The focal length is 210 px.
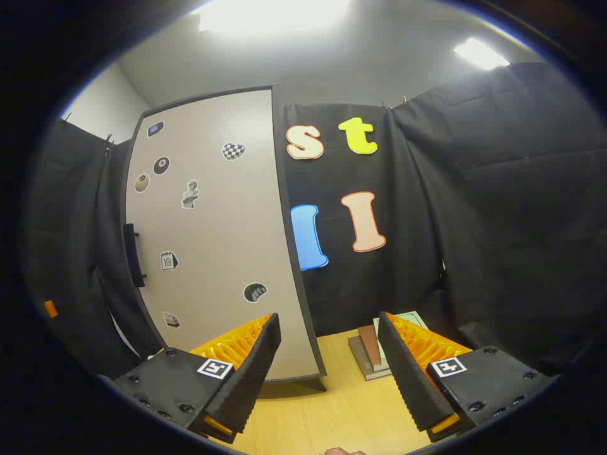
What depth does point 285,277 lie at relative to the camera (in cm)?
37.3

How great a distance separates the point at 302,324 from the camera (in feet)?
1.22

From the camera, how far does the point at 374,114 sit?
86.7 cm

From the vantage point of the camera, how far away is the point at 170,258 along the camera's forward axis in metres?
0.35

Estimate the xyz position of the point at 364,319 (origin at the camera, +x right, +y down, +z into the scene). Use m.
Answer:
(0.309, 0.551, 0.931)

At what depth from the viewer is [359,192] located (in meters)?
0.95

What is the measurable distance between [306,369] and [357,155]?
1.07 m

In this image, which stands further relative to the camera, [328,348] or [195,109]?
[328,348]

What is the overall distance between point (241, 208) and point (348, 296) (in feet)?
2.60

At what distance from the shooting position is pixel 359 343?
60.2 centimetres

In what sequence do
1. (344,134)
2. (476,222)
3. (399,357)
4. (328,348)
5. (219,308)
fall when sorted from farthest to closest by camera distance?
1. (344,134)
2. (328,348)
3. (476,222)
4. (219,308)
5. (399,357)

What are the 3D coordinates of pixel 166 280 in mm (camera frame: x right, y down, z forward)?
(-293, 122, 343)

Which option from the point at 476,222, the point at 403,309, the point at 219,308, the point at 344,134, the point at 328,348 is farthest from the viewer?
the point at 344,134

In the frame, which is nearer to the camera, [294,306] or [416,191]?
[294,306]

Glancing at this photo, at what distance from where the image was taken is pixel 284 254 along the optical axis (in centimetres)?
37.5

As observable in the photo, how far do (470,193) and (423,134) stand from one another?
1.061 ft

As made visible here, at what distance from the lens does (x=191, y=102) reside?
36.7cm

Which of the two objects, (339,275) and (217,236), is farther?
(339,275)

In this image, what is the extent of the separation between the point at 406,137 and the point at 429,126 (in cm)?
14.0

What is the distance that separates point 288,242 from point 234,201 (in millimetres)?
138

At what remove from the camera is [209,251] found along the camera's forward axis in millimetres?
358

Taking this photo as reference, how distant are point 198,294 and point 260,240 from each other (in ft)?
0.60

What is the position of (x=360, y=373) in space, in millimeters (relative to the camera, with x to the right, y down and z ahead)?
(158, 508, 451)
